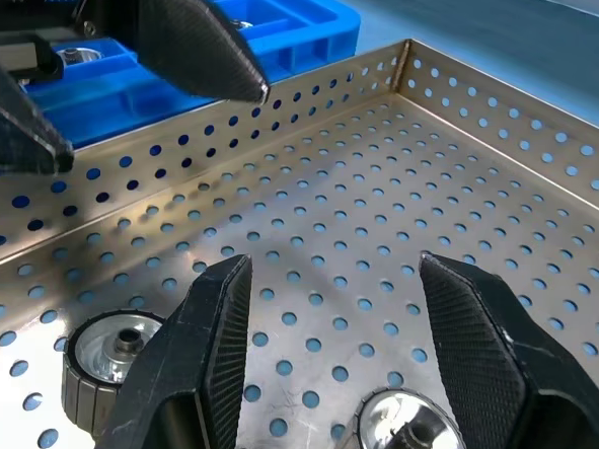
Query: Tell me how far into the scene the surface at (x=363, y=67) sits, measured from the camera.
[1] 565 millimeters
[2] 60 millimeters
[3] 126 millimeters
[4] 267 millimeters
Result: 4
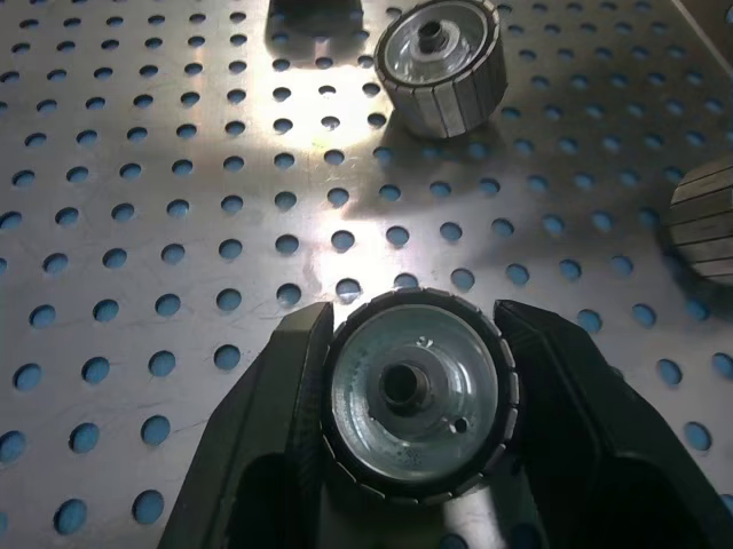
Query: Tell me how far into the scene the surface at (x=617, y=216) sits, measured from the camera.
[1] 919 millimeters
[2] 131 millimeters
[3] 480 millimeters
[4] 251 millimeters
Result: 2
